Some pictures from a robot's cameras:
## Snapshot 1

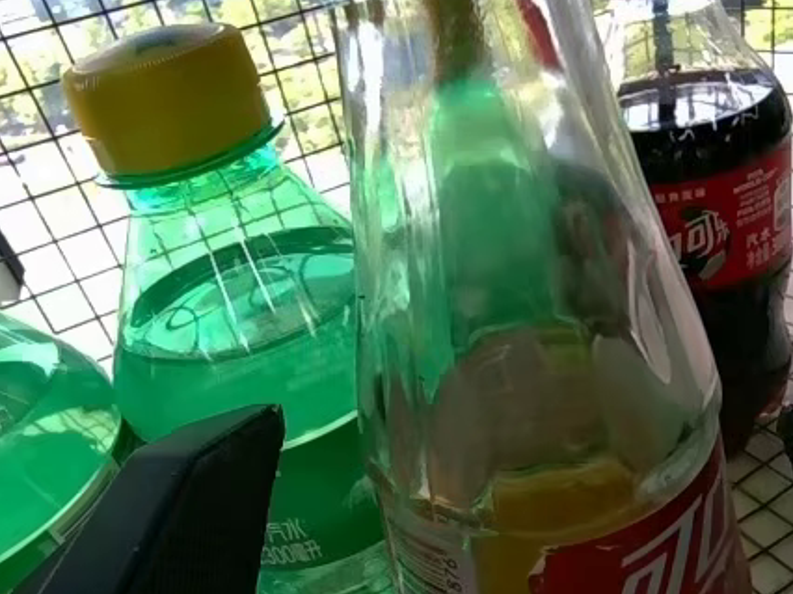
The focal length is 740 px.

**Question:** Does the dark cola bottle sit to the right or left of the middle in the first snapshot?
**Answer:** right

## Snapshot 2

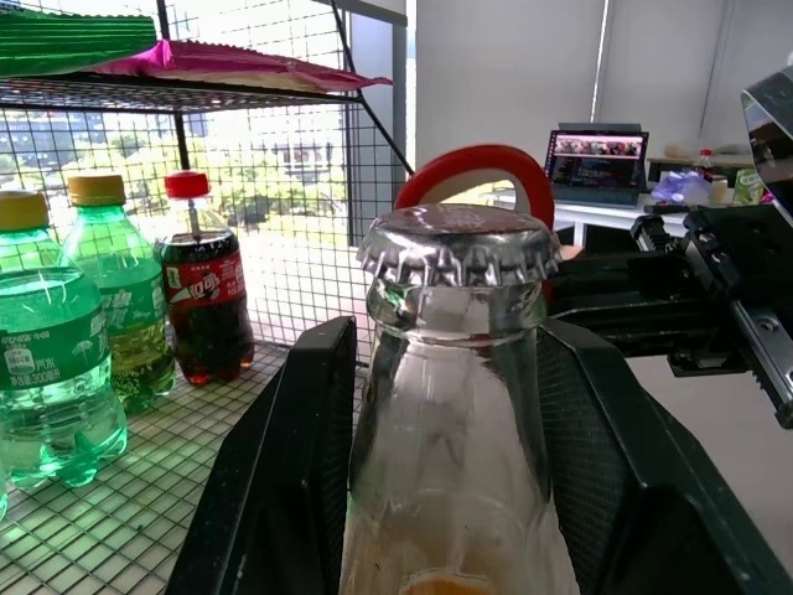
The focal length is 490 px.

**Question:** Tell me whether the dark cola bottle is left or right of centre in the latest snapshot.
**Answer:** left

